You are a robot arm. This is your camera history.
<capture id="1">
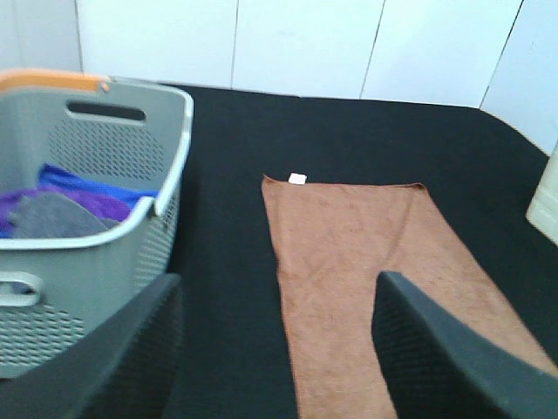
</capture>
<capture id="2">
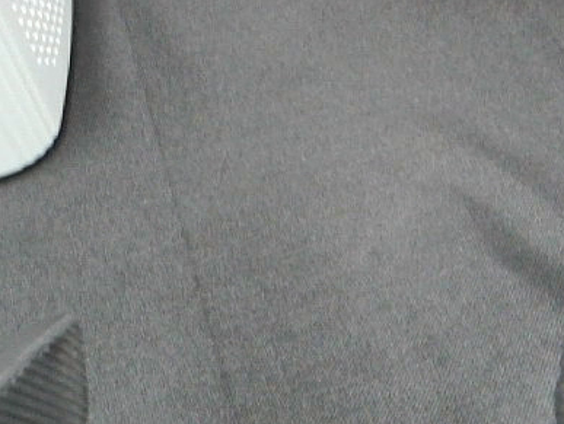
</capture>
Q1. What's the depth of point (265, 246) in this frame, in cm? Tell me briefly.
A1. It's about 41.4 cm away.

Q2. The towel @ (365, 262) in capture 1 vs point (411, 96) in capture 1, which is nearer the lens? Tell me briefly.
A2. The towel @ (365, 262) in capture 1.

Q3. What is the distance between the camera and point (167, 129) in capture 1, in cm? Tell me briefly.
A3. Estimated at 65.5 cm.

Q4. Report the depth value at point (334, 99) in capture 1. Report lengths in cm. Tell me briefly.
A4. About 119.5 cm from the camera.

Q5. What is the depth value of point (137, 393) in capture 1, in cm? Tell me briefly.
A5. The depth is 8.5 cm.

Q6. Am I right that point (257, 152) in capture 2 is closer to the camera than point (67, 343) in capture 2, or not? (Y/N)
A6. N.

